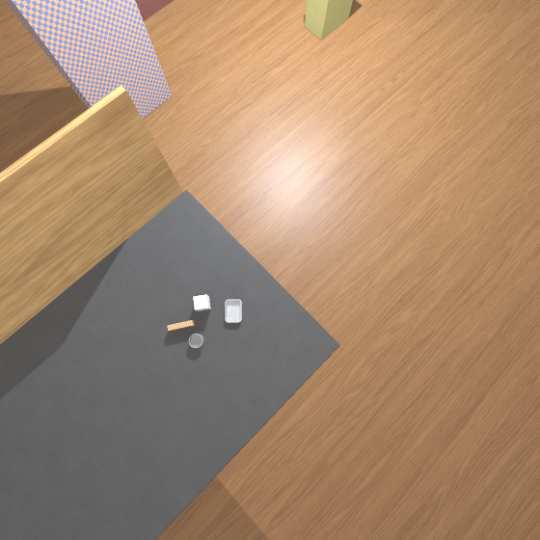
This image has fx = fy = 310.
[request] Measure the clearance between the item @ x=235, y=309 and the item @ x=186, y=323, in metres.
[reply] approx. 0.10 m
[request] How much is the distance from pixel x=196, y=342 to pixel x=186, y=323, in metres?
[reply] approx. 0.07 m
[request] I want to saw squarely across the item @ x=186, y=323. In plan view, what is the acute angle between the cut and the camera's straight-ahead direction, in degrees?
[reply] approx. 12°
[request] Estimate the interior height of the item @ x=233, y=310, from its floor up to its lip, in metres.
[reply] approx. 0.01 m
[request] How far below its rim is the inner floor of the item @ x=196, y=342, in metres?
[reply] approx. 0.02 m
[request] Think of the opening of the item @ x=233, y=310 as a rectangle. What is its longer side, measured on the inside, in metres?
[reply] approx. 0.07 m
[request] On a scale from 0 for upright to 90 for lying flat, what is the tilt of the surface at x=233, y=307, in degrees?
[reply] approx. 90°
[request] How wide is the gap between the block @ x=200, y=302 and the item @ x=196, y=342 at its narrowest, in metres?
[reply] approx. 0.07 m
